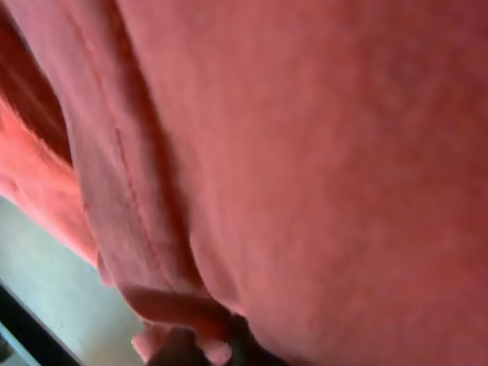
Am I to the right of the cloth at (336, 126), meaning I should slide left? nope
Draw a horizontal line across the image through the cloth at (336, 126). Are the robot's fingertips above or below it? below
